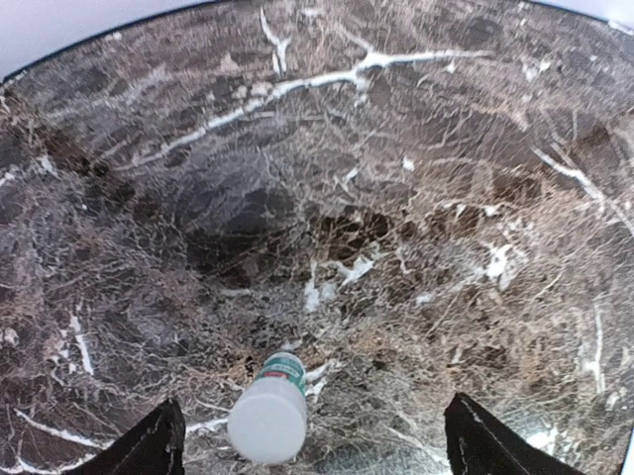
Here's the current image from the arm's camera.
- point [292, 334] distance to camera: 17.9 cm.
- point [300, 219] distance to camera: 19.1 cm.
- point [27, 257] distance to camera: 18.4 cm.
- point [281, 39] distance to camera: 21.8 cm.
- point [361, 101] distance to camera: 20.8 cm.
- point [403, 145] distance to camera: 20.2 cm.
